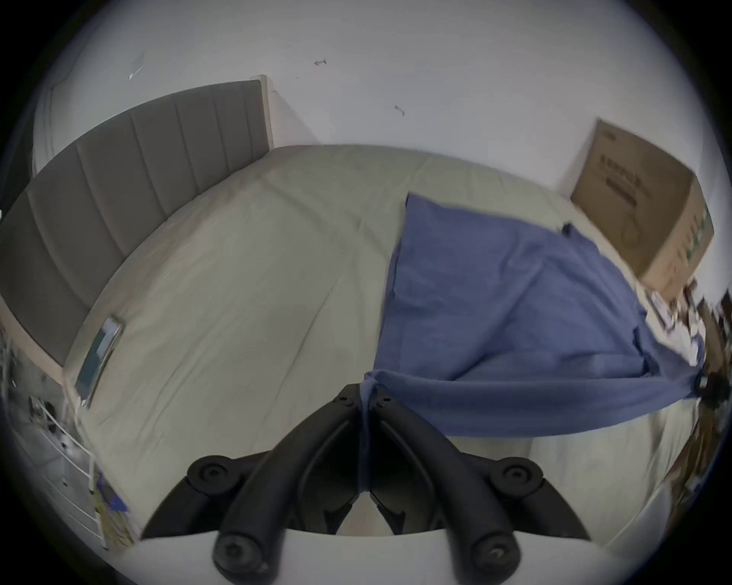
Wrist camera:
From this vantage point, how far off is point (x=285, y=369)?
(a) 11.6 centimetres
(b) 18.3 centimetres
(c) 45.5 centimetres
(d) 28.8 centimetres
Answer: b
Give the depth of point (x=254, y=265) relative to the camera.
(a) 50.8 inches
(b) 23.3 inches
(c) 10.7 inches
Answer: c
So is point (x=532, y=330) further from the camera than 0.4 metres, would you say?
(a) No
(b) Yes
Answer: a
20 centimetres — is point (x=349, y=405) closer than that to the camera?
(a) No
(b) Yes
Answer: b
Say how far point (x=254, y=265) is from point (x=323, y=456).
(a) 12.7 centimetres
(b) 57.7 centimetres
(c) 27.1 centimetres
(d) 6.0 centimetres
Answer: c
